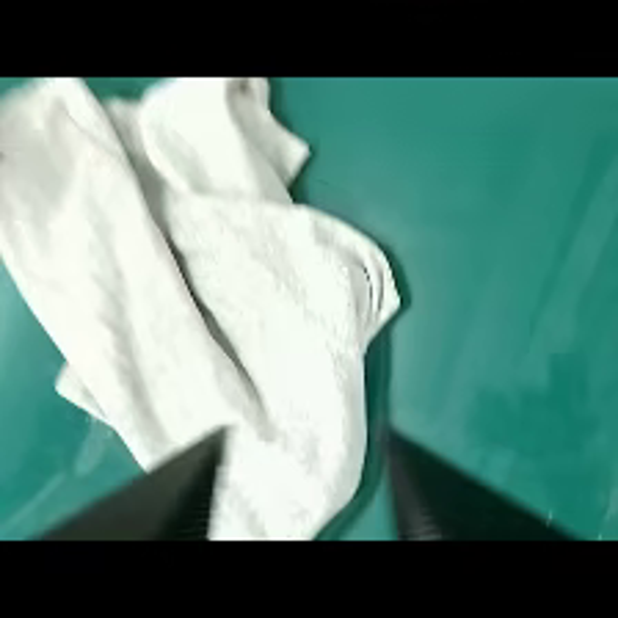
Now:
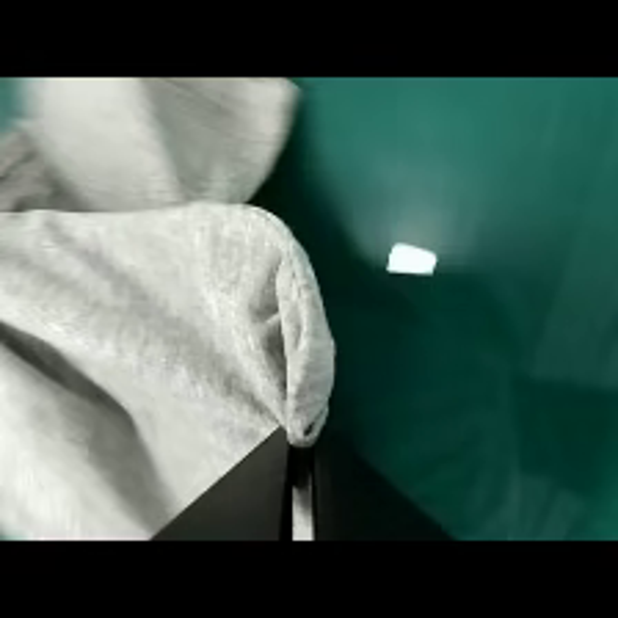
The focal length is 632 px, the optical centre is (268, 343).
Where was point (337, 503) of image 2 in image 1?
on the gripper
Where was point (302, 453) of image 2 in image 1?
on the gripper
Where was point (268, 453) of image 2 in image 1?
on the gripper
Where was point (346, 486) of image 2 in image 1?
on the gripper
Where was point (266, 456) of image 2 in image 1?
on the gripper
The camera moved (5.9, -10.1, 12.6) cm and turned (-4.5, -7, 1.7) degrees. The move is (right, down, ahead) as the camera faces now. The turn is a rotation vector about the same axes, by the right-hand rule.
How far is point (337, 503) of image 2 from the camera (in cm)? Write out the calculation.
In image 1: it moves with the camera, so can't triangulate
Depth ≈ 11.8 cm
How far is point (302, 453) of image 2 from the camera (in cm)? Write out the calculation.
In image 1: it moves with the camera, so can't triangulate
Depth ≈ 14.9 cm
